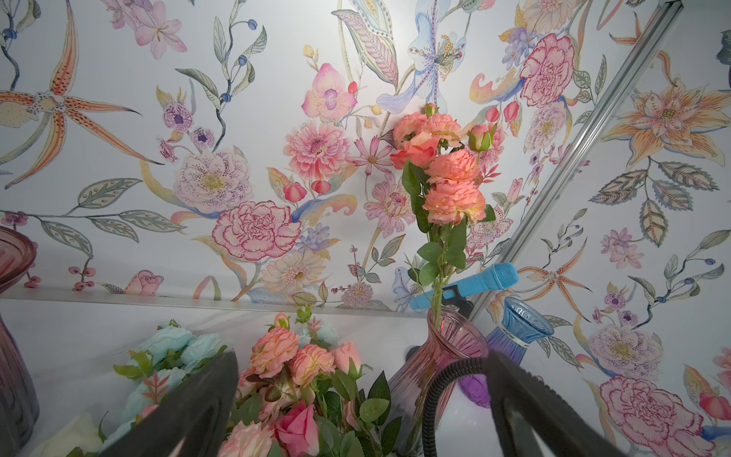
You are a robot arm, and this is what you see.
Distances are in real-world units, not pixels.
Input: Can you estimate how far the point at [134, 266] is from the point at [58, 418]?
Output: Straight line: 22.6cm.
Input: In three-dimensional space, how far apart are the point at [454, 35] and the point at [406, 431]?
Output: Roughly 64.6cm in a straight line.
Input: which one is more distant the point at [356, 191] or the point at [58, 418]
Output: Probably the point at [356, 191].
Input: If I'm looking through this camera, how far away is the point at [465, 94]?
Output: About 54.6cm.
